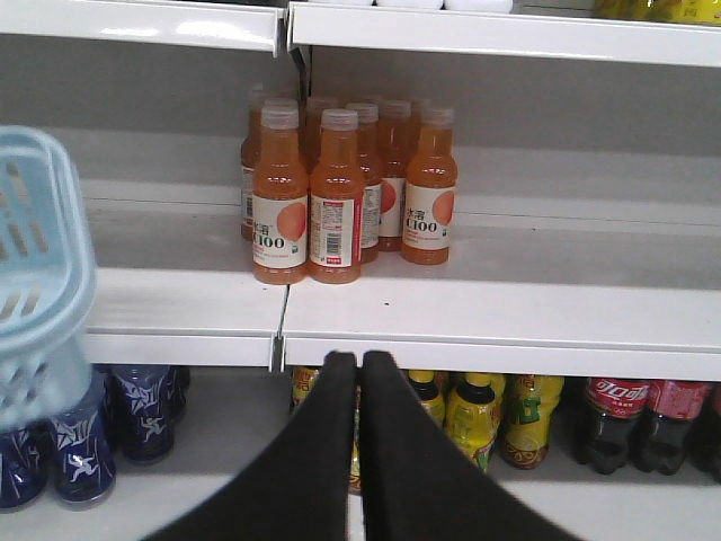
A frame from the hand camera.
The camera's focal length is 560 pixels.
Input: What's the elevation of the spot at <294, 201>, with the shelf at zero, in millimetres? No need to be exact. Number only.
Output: 102
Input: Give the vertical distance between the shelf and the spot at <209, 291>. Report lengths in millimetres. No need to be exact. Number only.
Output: 0
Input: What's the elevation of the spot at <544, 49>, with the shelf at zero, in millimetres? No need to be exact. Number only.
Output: 279
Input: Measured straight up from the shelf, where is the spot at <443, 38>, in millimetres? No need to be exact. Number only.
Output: 282
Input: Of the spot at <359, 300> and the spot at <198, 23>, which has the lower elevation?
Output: spot at <359, 300>
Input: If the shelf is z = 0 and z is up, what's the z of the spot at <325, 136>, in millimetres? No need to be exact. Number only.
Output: 169
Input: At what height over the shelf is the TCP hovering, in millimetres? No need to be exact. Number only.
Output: 227
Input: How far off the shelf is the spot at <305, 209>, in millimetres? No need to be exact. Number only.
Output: 88
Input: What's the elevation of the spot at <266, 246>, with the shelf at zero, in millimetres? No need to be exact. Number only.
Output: 46
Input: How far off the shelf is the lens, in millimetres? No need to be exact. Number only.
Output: 303
